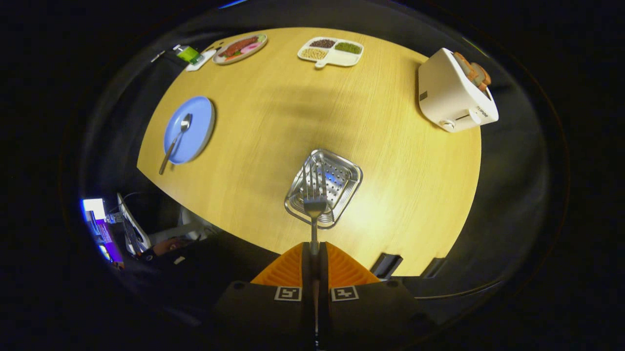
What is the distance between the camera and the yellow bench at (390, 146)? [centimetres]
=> 28.0cm
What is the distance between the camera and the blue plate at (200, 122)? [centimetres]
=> 30.3cm
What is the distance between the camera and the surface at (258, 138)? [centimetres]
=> 30.3cm
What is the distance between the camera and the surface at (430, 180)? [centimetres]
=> 27.6cm
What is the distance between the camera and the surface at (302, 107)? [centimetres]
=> 29.2cm
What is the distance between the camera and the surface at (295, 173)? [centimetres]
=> 29.8cm
